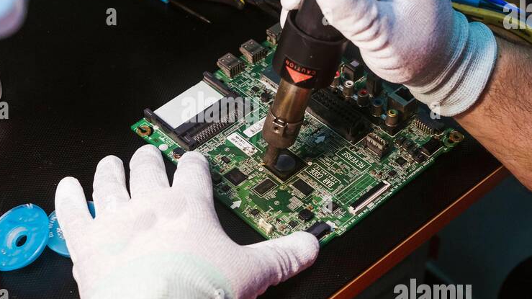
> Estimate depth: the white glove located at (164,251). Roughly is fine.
Approximately 0.87 m
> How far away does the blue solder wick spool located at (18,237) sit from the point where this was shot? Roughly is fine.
Approximately 0.94 m
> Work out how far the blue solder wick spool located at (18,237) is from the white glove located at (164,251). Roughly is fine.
Approximately 0.13 m
